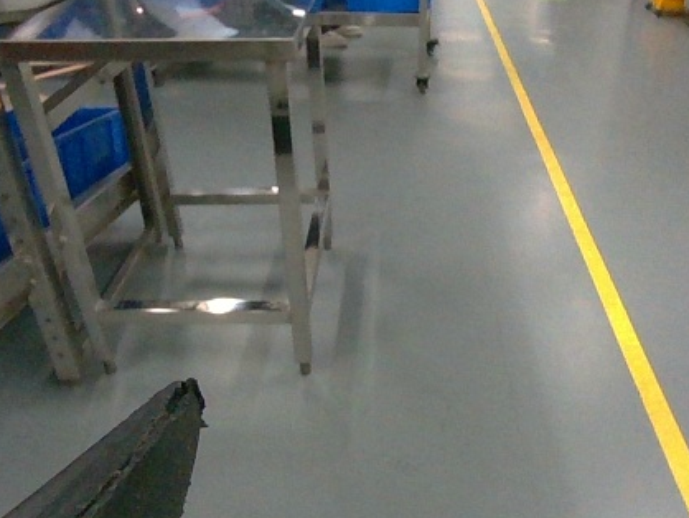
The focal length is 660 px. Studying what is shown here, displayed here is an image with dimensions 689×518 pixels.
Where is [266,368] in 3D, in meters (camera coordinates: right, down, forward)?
(-0.187, 0.265, 1.632)

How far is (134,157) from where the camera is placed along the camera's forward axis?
6.466 ft

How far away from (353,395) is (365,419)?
0.085 meters

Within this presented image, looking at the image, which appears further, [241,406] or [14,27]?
[241,406]

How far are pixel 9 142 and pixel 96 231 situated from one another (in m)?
0.527

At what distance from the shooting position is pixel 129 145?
1960 mm

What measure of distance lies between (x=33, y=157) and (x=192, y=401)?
1.374m

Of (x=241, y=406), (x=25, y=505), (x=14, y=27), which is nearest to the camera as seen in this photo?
(x=25, y=505)

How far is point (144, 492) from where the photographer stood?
8.5cm

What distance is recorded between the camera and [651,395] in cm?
148.2

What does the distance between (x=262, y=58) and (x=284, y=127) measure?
0.439 ft

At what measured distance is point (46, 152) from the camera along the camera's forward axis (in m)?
1.327

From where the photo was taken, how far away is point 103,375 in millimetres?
1644

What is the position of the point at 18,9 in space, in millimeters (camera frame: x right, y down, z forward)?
(-638, -494, 1354)

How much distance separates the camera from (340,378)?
5.210ft

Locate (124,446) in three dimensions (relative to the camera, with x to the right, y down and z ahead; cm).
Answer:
(-2.7, 2.3, 8.5)

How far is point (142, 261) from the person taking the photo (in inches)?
81.89

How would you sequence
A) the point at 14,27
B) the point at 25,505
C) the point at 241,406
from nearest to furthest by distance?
the point at 25,505 < the point at 14,27 < the point at 241,406

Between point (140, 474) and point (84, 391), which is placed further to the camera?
point (84, 391)

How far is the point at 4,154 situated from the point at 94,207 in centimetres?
52.5

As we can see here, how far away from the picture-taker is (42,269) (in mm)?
1431

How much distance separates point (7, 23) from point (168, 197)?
75.8cm

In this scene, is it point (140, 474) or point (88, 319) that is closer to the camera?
point (140, 474)
